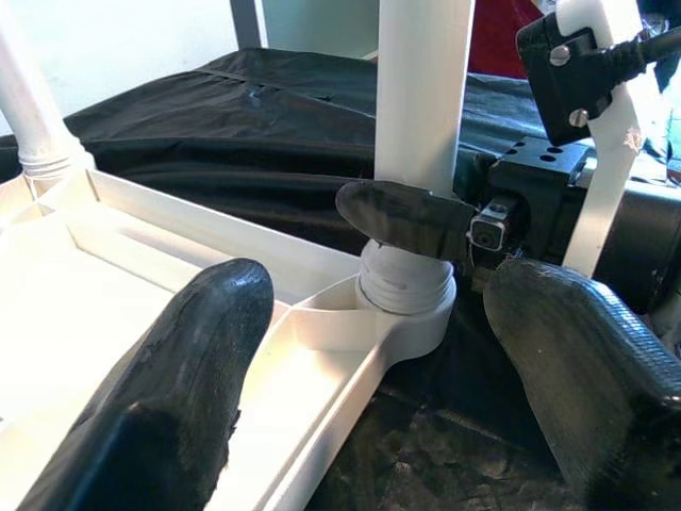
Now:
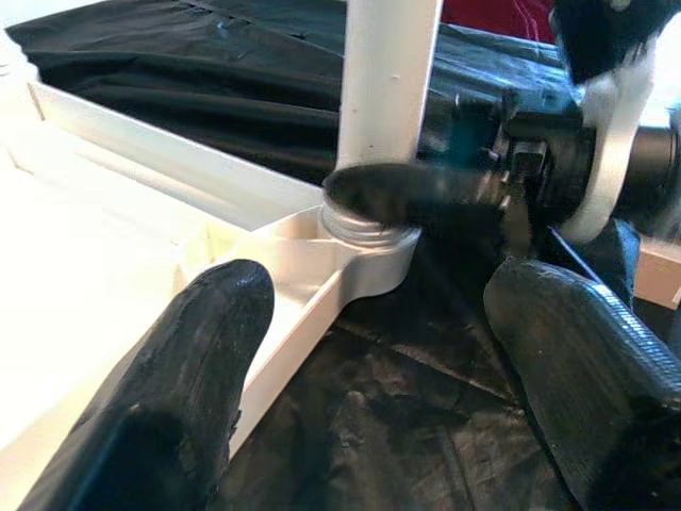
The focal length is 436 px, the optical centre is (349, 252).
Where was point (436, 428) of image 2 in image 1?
[486, 499]
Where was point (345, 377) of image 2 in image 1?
[391, 448]
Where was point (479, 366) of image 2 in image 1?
[523, 431]
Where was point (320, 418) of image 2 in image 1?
[371, 492]
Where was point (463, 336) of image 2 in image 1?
[506, 400]
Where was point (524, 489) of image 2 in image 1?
out of view
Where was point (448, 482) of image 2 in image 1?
out of view
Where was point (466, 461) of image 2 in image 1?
out of view
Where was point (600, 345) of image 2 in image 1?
on the gripper
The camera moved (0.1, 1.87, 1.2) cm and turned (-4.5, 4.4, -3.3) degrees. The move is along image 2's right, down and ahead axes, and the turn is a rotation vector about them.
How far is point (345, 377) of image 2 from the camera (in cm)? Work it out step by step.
In image 1: (391, 448)
Lens distortion: small
Without the rotation = (391, 448) rotated by (4.5, -4.4, 3.3) degrees = (347, 409)
Shift in y = 409 - 377 = 32 px
Pixels from centre = 409 - 252 = 157 px
Depth = (focal length · move down - pixels from centre · move ahead) / shift = (436 · 1.87 - 157 · 1.2) / 32 = (815.32 - 188.4) / 32 = 626.92 / 32 = 19.6 cm
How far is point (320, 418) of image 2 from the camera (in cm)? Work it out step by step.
In image 1: (371, 492)
Lens distortion: small
Without the rotation = (371, 492) rotated by (4.5, -4.4, 3.3) degrees = (325, 449)
Shift in y = 449 - 418 = 31 px
Pixels from centre = 449 - 252 = 197 px
Depth = (focal length · move down - pixels from centre · move ahead) / shift = (436 · 1.87 - 197 · 1.2) / 31 = (815.32 - 236.4) / 31 = 578.92 / 31 = 18.7 cm
